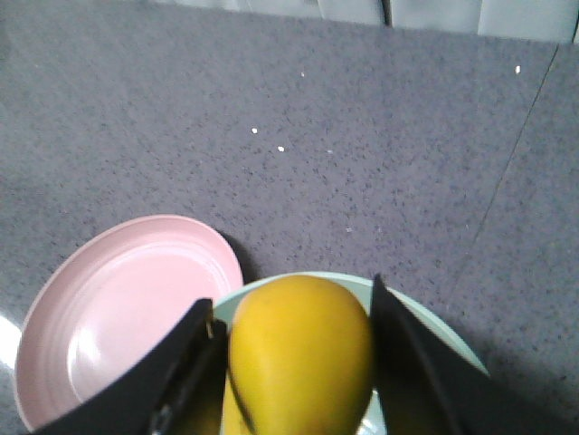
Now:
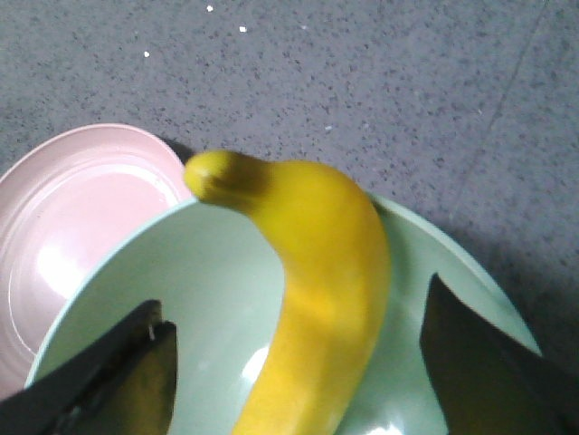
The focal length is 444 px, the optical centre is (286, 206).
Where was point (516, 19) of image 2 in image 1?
[492, 159]
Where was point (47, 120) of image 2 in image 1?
[112, 207]
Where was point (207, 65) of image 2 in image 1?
[251, 174]
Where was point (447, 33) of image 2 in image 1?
[441, 165]
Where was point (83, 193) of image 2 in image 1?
[142, 270]
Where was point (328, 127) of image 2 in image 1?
[349, 229]
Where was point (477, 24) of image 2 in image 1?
[463, 161]
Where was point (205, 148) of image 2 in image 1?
[247, 239]
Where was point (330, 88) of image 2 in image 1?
[350, 199]
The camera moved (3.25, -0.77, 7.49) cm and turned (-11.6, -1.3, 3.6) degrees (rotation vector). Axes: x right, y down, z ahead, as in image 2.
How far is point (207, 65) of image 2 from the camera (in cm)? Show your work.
Same point in image 1: (251, 174)
Lens distortion: small
With the camera's turn undone = (251, 174) rotated by (11.6, 1.3, -3.6) degrees = (255, 83)
Disparity in x = 255 - 207 = 48 px
Pixels from centre = 255 - 286 = -31 px
Depth = (focal length * move right - pixels from centre * move ahead) / disparity = (444 * 3.25 - (-31) * 7.49) / 48 = (1443 - (-232.19)) / 48 = 1675.19 / 48 = 34.9 cm
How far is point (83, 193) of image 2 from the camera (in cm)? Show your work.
Same point in image 1: (142, 270)
Lens distortion: small
With the camera's turn undone = (142, 270) rotated by (11.6, 1.3, -3.6) degrees = (156, 188)
Disparity in x = 156 - 83 = 73 px
Pixels from centre = 156 - 286 = -130 px
Depth = (focal length * move right - pixels from centre * move ahead) / disparity = (444 * 3.25 - (-130) * 7.49) / 73 = (1443 - (-973.7)) / 73 = 2416.7 / 73 = 33.1 cm
